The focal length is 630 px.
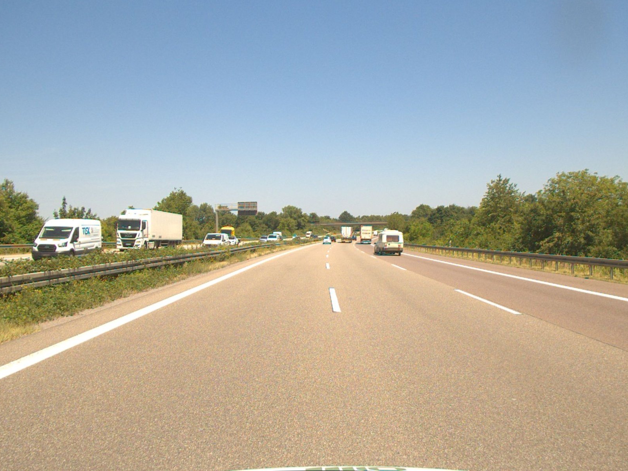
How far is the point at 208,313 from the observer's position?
41.9 feet

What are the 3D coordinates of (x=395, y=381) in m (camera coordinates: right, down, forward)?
(0.87, 1.50, 6.81)

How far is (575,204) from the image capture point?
4186 centimetres

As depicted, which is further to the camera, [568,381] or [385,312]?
[385,312]

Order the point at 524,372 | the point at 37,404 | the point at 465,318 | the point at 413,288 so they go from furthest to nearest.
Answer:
the point at 413,288, the point at 465,318, the point at 524,372, the point at 37,404

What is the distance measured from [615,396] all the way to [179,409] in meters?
4.18

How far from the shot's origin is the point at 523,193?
63495 millimetres

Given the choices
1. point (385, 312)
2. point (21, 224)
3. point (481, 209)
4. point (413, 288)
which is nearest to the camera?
point (385, 312)

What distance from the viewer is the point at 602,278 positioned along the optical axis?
24.4m

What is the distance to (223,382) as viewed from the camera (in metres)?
6.64

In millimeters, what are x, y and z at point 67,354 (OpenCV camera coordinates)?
(-3165, 1456, 8198)

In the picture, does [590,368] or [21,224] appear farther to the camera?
[21,224]

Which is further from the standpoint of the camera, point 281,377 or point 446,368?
point 446,368

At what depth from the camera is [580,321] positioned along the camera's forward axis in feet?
38.6

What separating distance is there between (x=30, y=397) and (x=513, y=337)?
274 inches

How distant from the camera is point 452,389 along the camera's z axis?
6.42 m

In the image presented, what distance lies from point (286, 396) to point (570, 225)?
4026cm

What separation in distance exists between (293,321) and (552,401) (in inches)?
237

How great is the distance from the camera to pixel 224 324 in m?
11.0

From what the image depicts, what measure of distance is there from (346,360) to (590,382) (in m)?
2.77

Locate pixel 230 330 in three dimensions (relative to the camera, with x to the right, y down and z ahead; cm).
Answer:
(-134, 146, 1027)

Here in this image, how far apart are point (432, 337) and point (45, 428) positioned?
6.13m

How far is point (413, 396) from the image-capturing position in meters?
6.16
